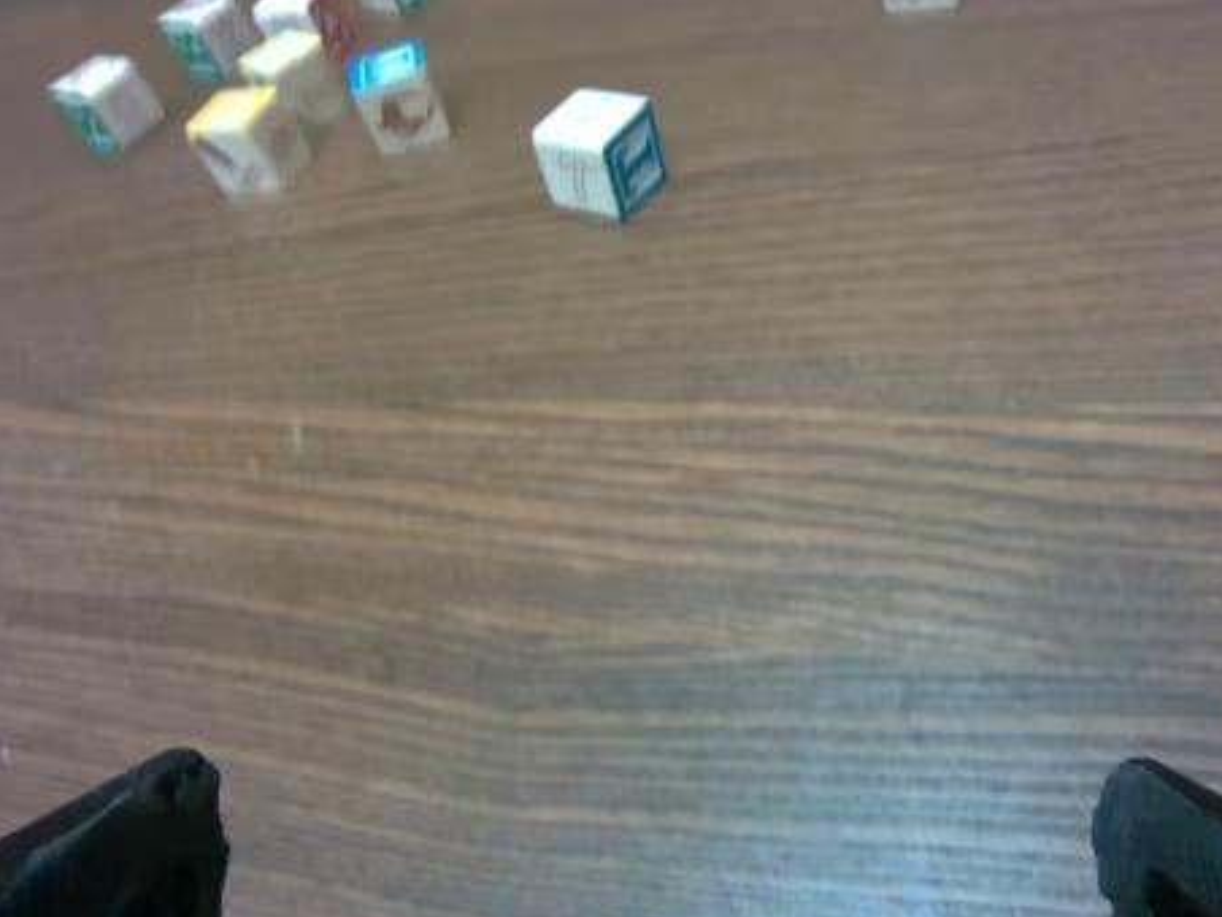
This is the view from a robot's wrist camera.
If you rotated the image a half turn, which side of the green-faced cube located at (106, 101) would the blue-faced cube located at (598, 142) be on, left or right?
left
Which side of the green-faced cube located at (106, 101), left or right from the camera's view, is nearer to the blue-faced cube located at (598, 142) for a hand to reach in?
right
